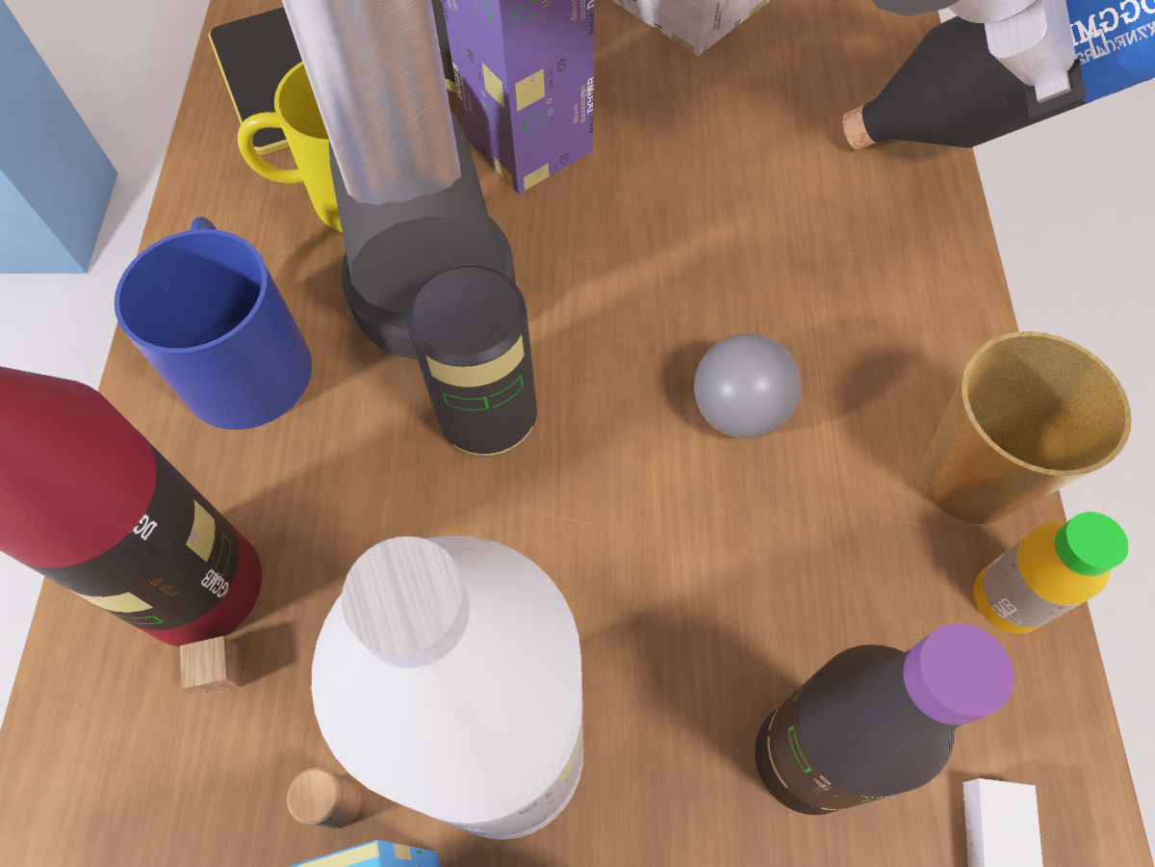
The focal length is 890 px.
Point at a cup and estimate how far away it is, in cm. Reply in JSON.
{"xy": [1028, 419], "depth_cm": 54.5}
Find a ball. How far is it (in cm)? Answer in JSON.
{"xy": [747, 385], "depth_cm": 53.2}
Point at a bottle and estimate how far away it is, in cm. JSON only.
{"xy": [1050, 571], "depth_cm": 46.1}
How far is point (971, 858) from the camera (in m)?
0.468
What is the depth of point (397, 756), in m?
0.258
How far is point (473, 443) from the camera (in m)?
0.561
